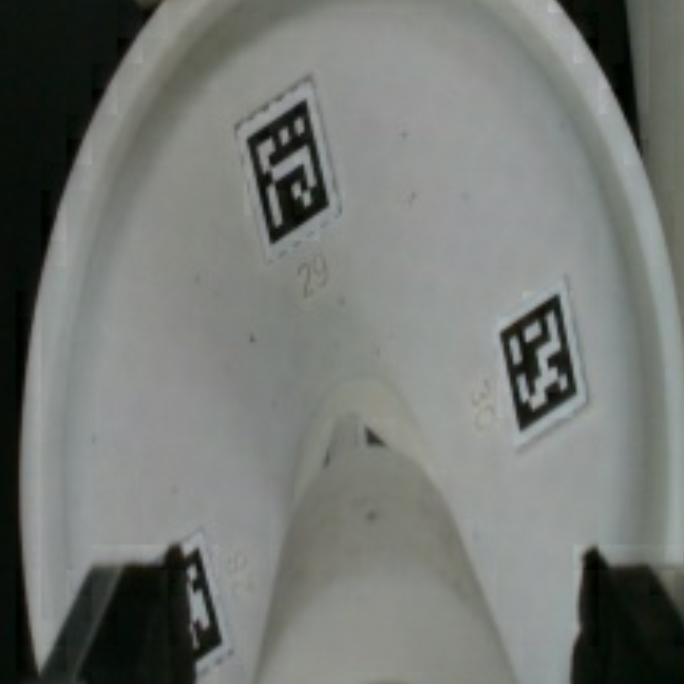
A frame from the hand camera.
depth reading for the surface at (622, 52)	160 mm
the surface at (435, 128) z-depth	158 mm
range to the surface at (425, 258)	160 mm
the surface at (397, 283) camera range	161 mm
range the surface at (435, 128) to the surface at (261, 384)	72 mm
depth of the surface at (365, 346)	162 mm
direct distance the surface at (622, 52)–the surface at (1, 270)	202 mm
dist the surface at (397, 283) to the surface at (365, 346)	15 mm
